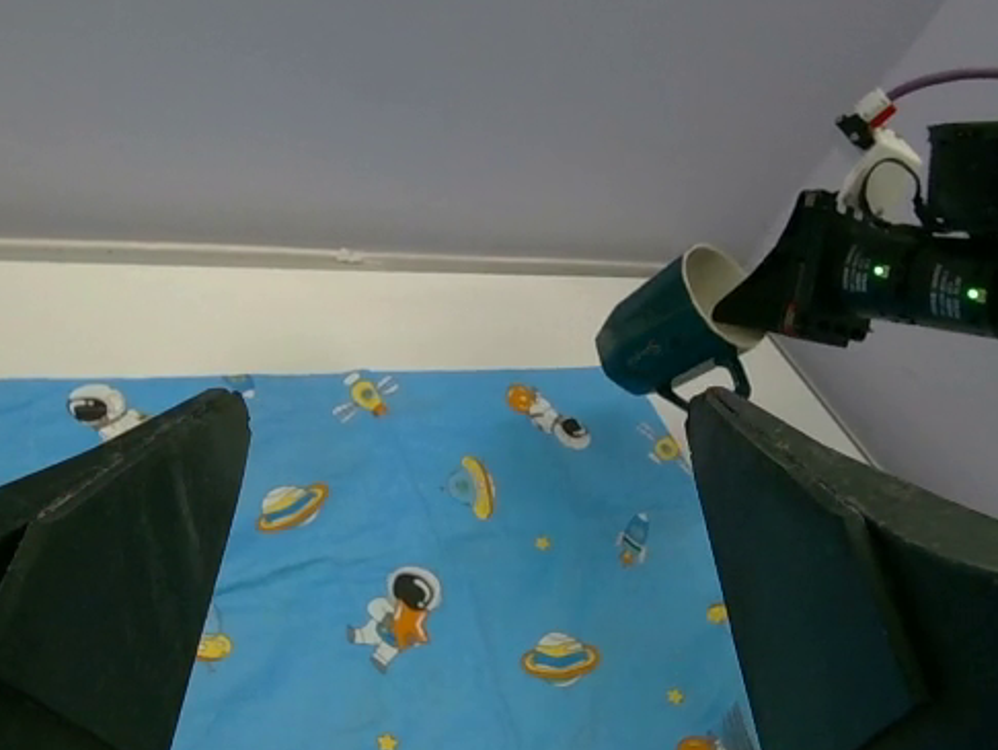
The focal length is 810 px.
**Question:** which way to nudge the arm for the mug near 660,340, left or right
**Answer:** right

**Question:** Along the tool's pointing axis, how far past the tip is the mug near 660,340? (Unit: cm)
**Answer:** approx. 26 centimetres

